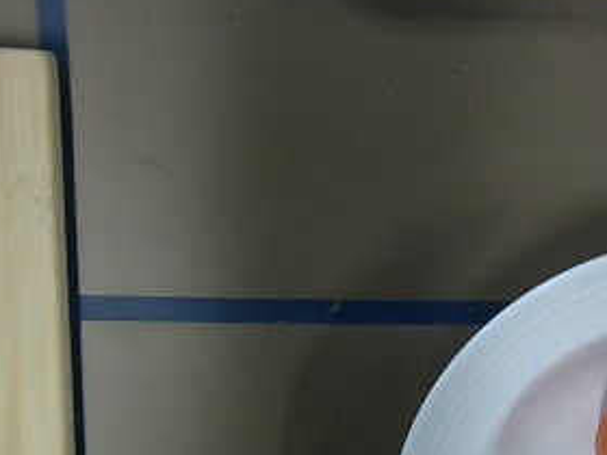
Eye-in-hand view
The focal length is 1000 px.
(1) How far into the scene is the point at column 467, row 393, counting from the camera?
(A) 82.0cm
(B) 123.8cm
(C) 54.4cm
(D) 36.1cm
Solution: D
(2) How far is the point at column 441, row 33 from me, looking through this camera?
(A) 51.4cm
(B) 36.5cm
(C) 26.0cm
Solution: B
(3) Report the depth value at the point at column 22, row 300.
(A) 60.9cm
(B) 38.0cm
Solution: B
(4) Using depth, how far is the point at column 467, row 393 from the point at column 22, row 300?
(A) 54.5cm
(B) 30.3cm
(C) 9.4cm
(D) 16.9cm
Solution: D
